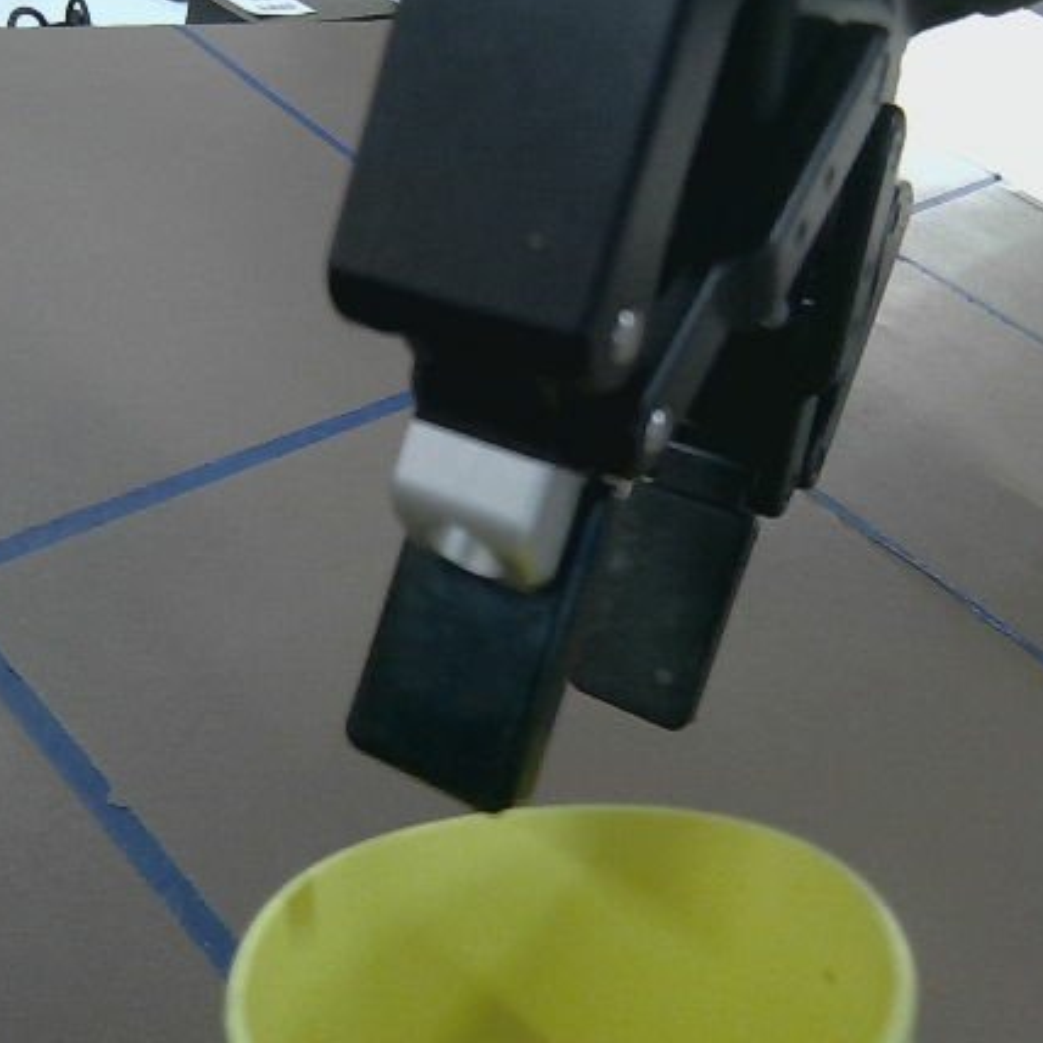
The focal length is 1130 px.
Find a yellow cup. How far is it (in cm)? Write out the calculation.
Position in the image: (530, 922)
Edges: (254, 924), (898, 924)
Apparent size = 898 - 254 = 644 px
Actual size ≈ 8.2 cm
Distance = focal length * actual size / apparent size = 1130 * 8.2 / 644 = 14.4 cm
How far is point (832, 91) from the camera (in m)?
0.134
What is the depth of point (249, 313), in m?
0.556
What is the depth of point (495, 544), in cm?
11.6
